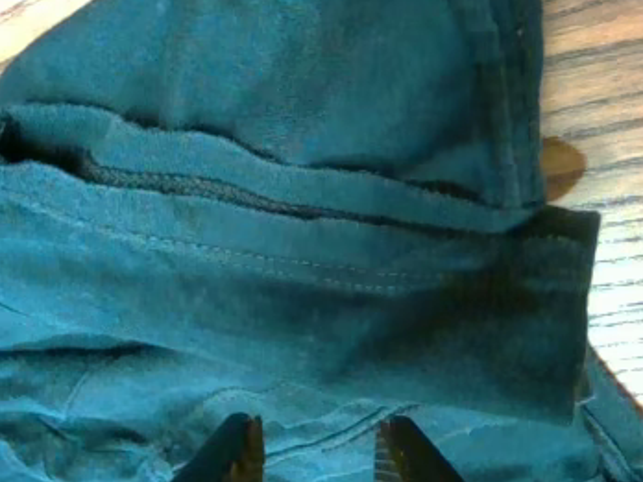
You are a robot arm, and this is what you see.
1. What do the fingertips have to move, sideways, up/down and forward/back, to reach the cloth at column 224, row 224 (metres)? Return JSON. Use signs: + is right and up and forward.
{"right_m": -0.019, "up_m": 0.019, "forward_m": 0.044}
